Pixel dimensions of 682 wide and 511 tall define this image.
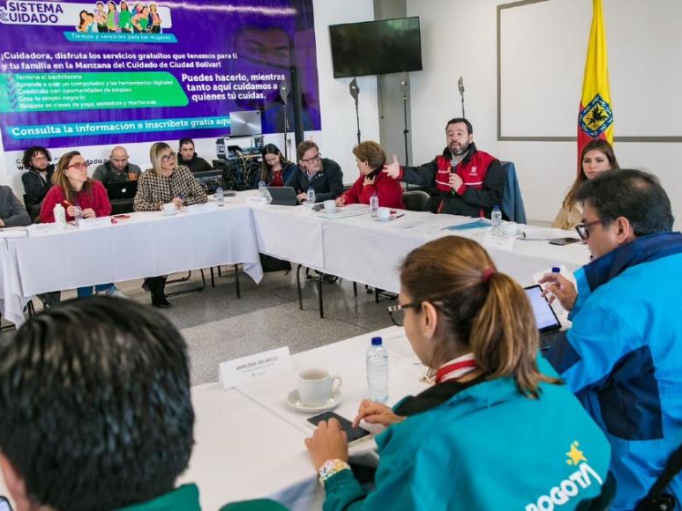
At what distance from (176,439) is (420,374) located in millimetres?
1126

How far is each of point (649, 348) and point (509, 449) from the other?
1.94ft

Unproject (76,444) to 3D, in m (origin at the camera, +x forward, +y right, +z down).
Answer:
(0.61, -0.25, 0.18)

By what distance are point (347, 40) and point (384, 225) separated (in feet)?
15.2

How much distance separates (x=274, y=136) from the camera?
25.4ft

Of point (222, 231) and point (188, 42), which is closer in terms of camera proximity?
point (222, 231)

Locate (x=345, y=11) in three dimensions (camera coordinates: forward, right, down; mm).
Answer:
(8117, 55, -3052)

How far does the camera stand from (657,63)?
18.7 ft

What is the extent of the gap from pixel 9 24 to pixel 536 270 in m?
5.48

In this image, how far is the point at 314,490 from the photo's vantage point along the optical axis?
1.28 meters

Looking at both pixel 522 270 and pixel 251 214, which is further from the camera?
pixel 251 214

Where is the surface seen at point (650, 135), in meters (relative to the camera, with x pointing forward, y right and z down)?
(5.86, 2.80, -1.09)

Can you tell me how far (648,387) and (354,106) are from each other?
23.8ft

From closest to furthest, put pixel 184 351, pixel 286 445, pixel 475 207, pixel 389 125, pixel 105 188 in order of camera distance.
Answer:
1. pixel 184 351
2. pixel 286 445
3. pixel 475 207
4. pixel 105 188
5. pixel 389 125

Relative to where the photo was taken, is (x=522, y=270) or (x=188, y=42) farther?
(x=188, y=42)

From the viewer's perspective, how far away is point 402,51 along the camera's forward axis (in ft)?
25.3

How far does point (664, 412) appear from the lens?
4.71ft

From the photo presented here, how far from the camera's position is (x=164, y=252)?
4.55 m

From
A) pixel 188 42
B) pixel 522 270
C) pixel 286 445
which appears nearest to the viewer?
pixel 286 445

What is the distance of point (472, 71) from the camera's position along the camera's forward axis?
7.44 m

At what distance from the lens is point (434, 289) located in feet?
3.66

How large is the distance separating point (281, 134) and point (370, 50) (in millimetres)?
1456

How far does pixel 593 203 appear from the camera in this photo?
5.60ft
